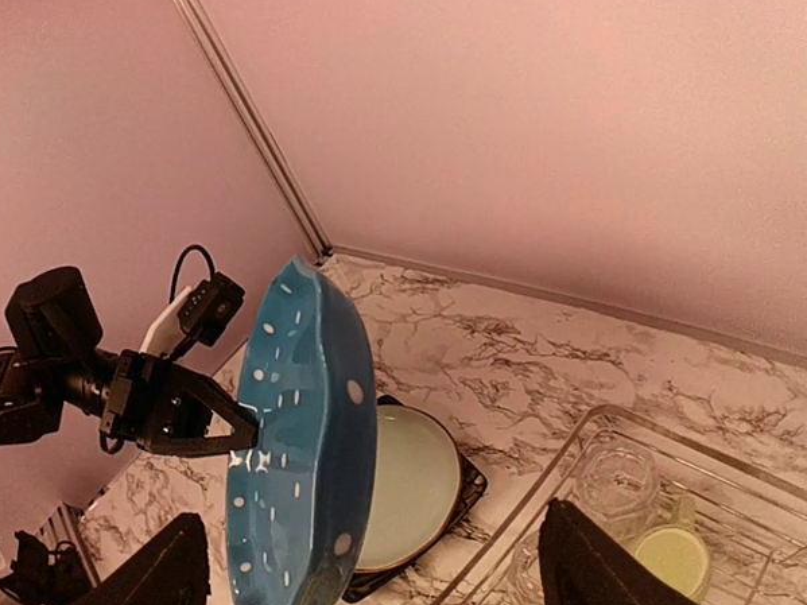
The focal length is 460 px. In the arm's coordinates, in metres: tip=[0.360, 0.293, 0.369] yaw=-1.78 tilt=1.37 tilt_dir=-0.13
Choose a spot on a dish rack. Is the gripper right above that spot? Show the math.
Dish rack: pixel (473, 600)
Where the gripper would land: below the image
Error right in the image ~ -0.037 m
Error up in the image ~ 0.069 m
Image right, in the arm's axes = (cos(yaw), sin(yaw)) = (cos(-1.78), sin(-1.78)) = (-0.208, -0.978)
Image up, in the arm's axes = (-sin(yaw), cos(yaw)) = (0.978, -0.208)
Move = error right * image right + error up * image up = -0.037 * (-0.208, -0.978) + 0.069 * (0.978, -0.208) = (0.075, 0.022) m
Target = tip + move = (0.360, 0.293) + (0.075, 0.022) = (0.435, 0.315) m
Distance to move = sqrt(0.075**2 + 0.022**2) = 0.078 m
Lined up (within 0.02 m)? 0.078 >= 0.02, so no
